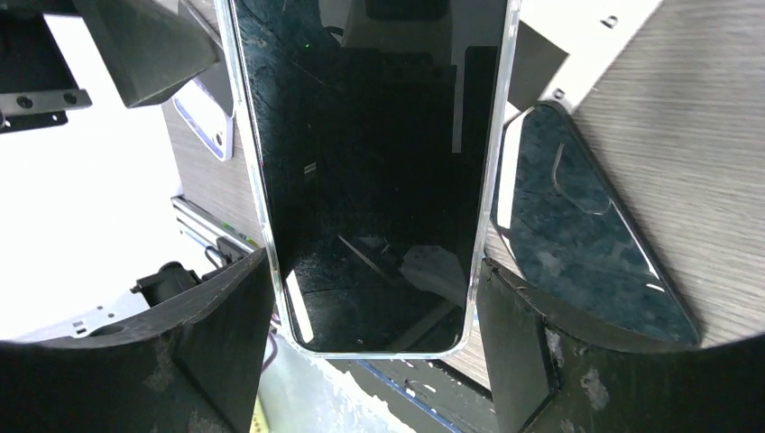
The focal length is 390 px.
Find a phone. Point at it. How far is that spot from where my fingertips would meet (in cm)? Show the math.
Where the fingertips would meet: at (376, 262), depth ≈ 14.9 cm
Phone: at (378, 86), depth ≈ 10.7 cm
Forward = object depth - fingertip depth = 10.7 - 14.9 = -4.2 cm
Right of the fingertips ≈ 0.1 cm
Down from the fingertips ≈ -5.3 cm
Total distance = sqrt(forward^2 + right^2 + down^2) = sqrt((-4.2)^2 + 0.1^2 + (-5.3)^2) = 6.8 cm
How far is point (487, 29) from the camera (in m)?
0.100
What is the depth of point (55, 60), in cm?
19.5
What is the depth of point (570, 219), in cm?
21.2
